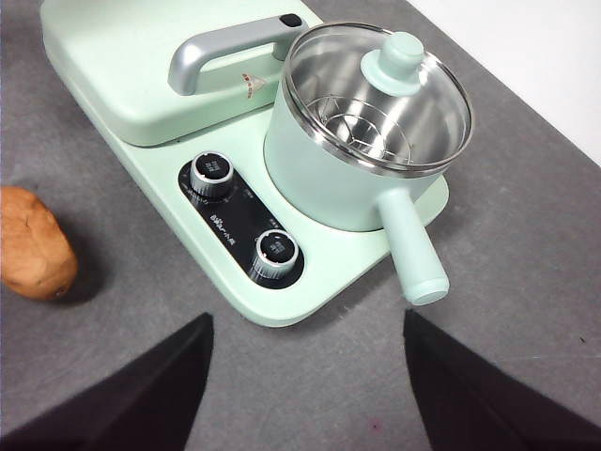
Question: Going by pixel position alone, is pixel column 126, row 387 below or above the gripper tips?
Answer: Below

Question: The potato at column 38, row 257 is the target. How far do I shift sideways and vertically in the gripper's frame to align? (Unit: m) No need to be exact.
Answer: 0.19 m to the left, then 0.06 m down

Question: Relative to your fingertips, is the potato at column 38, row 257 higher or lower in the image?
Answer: Higher

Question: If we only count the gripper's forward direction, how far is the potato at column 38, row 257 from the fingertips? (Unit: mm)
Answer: About 161 mm

